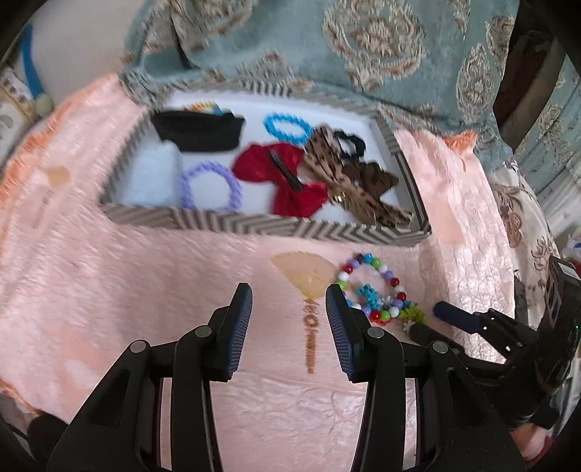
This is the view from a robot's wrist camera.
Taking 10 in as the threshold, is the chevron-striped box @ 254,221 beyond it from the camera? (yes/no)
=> no
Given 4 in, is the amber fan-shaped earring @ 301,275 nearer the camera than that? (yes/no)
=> no
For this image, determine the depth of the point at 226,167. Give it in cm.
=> 22.7
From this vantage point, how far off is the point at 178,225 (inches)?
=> 7.1
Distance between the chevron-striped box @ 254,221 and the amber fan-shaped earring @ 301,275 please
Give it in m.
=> 0.062
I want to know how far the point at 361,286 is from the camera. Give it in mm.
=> 195
